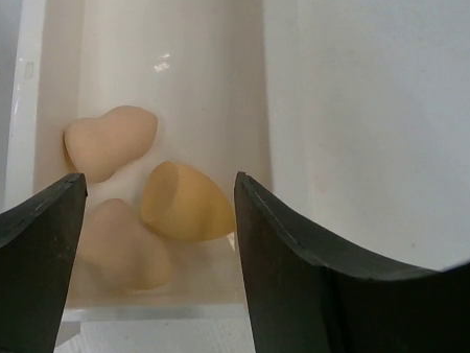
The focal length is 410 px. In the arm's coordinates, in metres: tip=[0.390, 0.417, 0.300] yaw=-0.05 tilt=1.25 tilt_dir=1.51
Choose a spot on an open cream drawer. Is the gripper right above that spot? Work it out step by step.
Open cream drawer: at (46, 38)
Going straight down, the gripper lands at: (160, 217)
Offset right in the picture ≈ -0.064 m
Offset up in the picture ≈ 0.092 m
Picture right, in the arm's axes = (cos(yaw), sin(yaw)) = (cos(-0.05), sin(-0.05)) = (0.999, -0.050)
Picture up, in the arm's axes = (-sin(yaw), cos(yaw)) = (0.050, 0.999)
Move = offset right · picture right + offset up · picture up = -0.064 · (0.999, -0.050) + 0.092 · (0.050, 0.999) = (-0.059, 0.095) m
Goal = tip + move = (0.390, 0.417) + (-0.059, 0.095) = (0.331, 0.512) m
Length of the move = √((-0.059)² + 0.095²) = 0.112 m
Lined up (within 0.02 m)? 0.112 ≥ 0.02, so no
